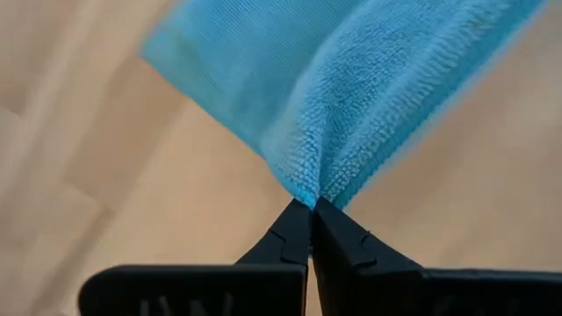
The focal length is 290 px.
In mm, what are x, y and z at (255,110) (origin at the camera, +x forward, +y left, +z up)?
(203, 20, 36)

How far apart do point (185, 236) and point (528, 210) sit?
0.27 meters

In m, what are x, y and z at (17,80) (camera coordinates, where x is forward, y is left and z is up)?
(0.202, 0.191, 0.058)

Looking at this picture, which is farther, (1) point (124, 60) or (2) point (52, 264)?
(2) point (52, 264)

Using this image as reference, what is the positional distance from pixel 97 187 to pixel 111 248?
52mm

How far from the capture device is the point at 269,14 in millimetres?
190

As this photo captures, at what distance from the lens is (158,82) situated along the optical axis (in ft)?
0.66

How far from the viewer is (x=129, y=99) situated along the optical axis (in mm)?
205

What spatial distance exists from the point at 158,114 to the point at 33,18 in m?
0.10

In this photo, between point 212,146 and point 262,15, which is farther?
point 212,146

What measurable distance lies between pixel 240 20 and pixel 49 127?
16.1cm

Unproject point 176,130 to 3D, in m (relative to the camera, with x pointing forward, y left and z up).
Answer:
(0.209, 0.079, 0.022)

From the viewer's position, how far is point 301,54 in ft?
0.63

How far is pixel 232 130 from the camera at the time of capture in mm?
209

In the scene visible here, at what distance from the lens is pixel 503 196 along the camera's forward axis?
0.22 metres

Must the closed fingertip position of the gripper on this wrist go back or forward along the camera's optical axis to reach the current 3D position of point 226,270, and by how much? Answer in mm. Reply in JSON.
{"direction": "back", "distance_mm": 74}

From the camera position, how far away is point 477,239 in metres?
0.23

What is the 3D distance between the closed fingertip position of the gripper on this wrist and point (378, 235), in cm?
14.0

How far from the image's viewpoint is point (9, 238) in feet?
0.74

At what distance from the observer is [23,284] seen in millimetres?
234

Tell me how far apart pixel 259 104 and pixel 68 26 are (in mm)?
143

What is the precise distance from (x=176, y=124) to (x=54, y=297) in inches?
7.22

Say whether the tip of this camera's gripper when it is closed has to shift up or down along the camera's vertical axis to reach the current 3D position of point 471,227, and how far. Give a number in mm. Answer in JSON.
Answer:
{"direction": "down", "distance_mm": 35}

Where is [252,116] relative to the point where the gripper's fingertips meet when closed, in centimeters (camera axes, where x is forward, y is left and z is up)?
(9.5, 3.2, 5.1)
